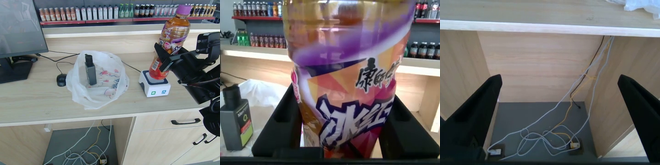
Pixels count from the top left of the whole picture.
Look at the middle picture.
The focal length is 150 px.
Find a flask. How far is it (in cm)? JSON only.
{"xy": [235, 121], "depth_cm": 30.2}
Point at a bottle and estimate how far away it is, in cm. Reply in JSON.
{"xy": [345, 78], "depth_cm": 6.4}
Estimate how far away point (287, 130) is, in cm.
7.4
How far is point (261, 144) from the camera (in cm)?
6.6
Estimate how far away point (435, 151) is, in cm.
6.4
